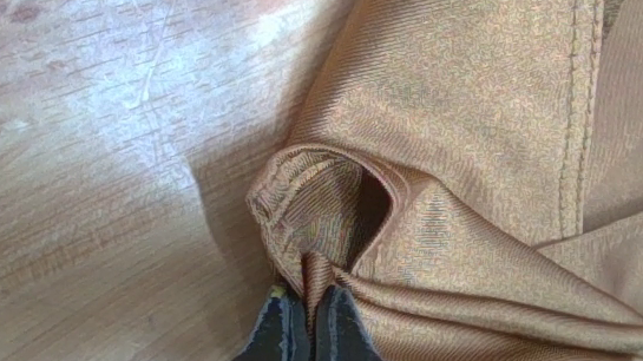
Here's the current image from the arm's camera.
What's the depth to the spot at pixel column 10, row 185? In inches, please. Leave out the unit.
4.6

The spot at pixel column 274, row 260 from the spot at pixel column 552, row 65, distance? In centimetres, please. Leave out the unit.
7.4

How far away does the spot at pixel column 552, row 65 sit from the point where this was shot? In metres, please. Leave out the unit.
0.167

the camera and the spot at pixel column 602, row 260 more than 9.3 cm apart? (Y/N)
Y

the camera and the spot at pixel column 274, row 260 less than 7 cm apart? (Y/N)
N

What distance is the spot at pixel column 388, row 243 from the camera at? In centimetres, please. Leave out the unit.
15.8

